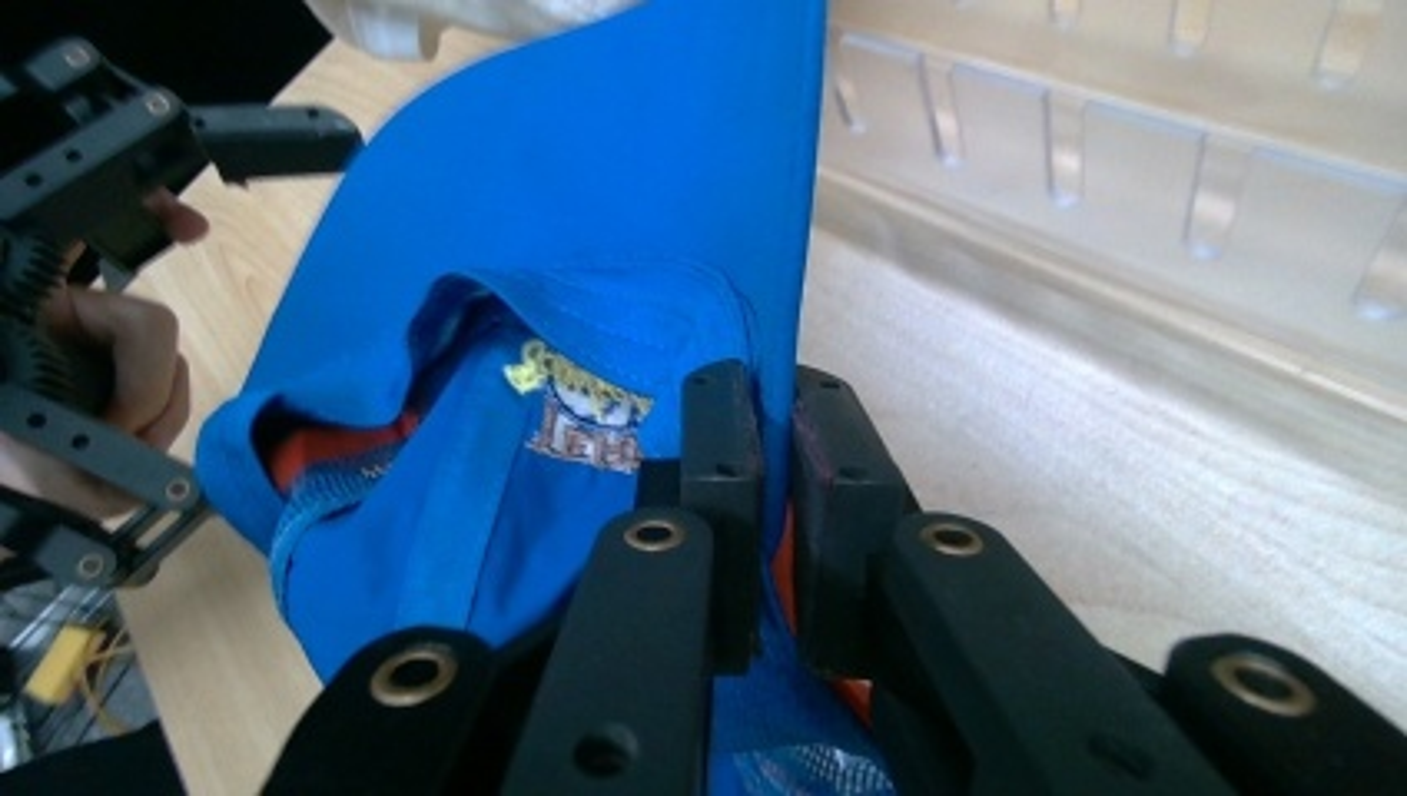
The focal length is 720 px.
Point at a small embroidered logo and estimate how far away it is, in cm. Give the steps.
Location: (592, 412)
Opposite edges: (552, 456), (594, 376)
Size in the image = sqrt((594 - 552)^2 + (456 - 376)^2) = 90 px
Real size: about 2.2 cm
Depth = focal length * real size / size in the image = 720 * 2.2 / 90 = 17.6 cm
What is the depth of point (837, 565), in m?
0.078
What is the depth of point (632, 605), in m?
0.063
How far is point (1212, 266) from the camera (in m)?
0.193
